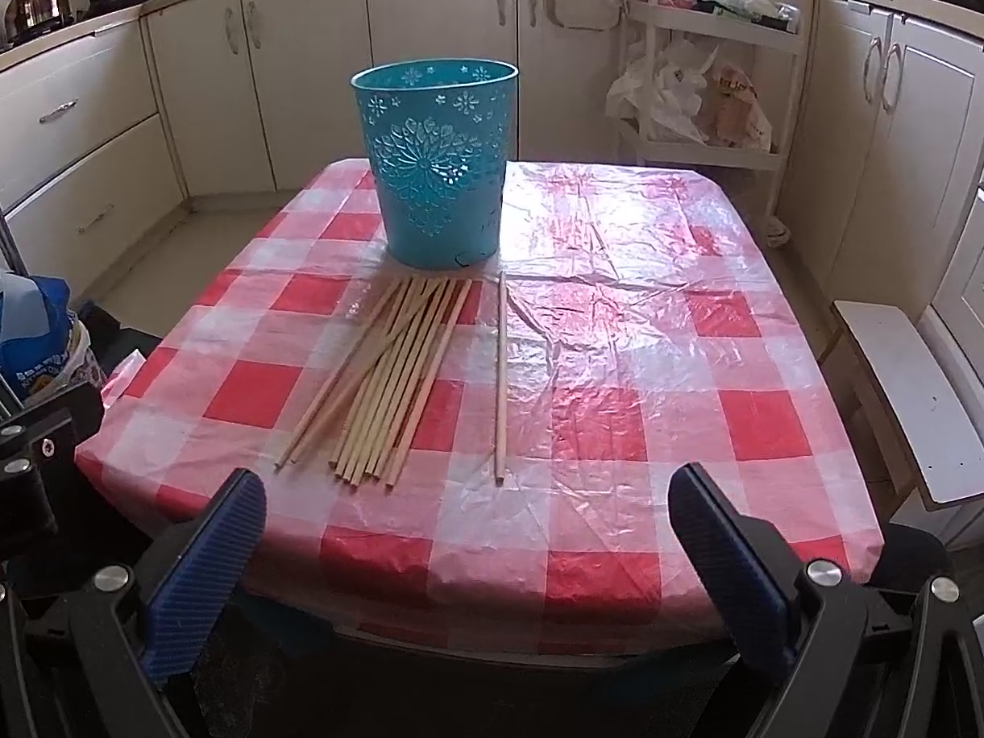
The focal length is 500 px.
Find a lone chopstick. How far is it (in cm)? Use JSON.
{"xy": [501, 376], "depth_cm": 31.4}
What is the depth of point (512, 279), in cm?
39.9
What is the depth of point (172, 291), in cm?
117.3
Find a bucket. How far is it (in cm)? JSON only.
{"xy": [437, 171], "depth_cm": 35.0}
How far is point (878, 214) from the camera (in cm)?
69.2
